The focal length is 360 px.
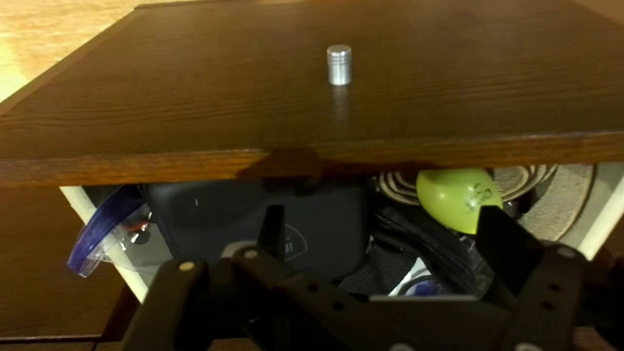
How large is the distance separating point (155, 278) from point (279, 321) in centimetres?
3.8

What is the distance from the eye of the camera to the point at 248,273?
10.7 cm

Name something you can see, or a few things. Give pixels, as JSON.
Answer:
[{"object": "dark case", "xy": [322, 220]}, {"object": "small silvery knob", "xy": [340, 66]}]

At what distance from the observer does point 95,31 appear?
1.07 metres

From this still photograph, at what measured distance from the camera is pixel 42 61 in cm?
113.4

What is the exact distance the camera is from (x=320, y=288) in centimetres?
9.1

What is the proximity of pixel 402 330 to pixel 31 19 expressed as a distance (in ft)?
4.55

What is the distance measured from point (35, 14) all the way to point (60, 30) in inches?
2.73

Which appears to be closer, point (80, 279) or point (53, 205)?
point (80, 279)

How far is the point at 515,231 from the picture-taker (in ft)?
0.43

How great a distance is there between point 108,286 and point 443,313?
0.28 metres

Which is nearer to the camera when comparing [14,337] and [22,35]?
[14,337]

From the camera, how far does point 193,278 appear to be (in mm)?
101

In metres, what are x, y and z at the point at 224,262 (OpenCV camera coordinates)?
(-0.030, 0.028, 0.120)

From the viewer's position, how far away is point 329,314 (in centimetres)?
8.2

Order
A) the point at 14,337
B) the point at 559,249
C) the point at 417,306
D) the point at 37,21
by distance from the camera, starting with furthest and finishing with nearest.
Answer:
1. the point at 37,21
2. the point at 14,337
3. the point at 559,249
4. the point at 417,306

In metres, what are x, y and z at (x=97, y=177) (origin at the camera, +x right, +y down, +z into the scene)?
(-0.092, 0.000, 0.152)

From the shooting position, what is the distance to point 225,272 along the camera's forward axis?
0.11m
